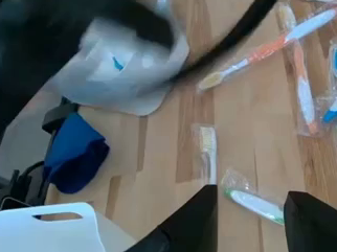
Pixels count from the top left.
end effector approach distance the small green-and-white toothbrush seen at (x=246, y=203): 7.1 in
